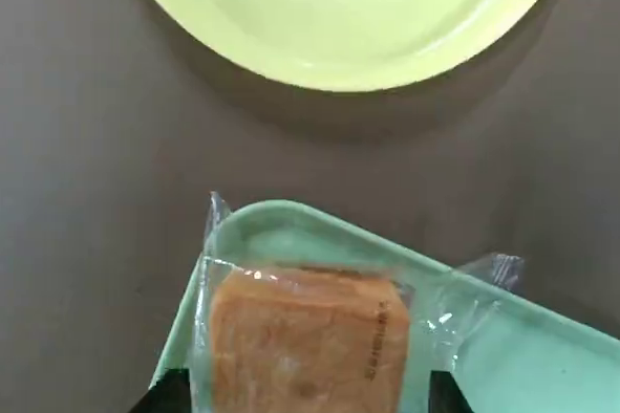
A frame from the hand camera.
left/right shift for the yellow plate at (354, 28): 0.6 inches to the right
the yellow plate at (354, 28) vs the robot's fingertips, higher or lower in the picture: Higher
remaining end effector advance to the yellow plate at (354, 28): 0.9 inches
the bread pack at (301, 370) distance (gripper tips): 0.5 inches
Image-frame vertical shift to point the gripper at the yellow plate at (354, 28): Up
